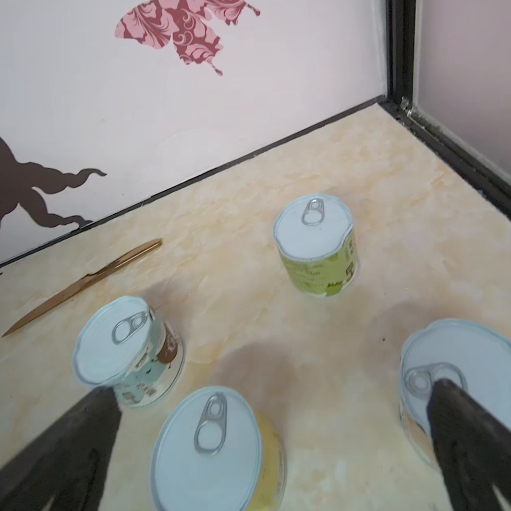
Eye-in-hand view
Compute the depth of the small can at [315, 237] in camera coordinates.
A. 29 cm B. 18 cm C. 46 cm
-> A.
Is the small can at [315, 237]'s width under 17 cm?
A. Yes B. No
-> A.
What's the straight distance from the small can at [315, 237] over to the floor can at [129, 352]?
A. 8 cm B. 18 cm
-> B.
